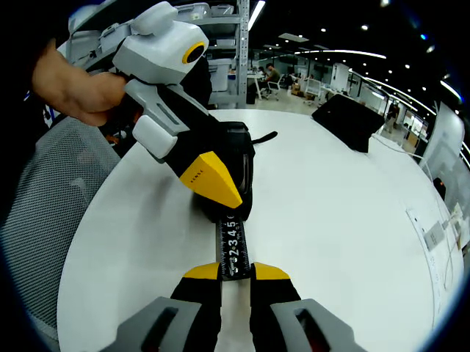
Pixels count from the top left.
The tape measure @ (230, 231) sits 13.2 cm from the camera.
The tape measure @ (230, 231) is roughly 2.3 cm across.
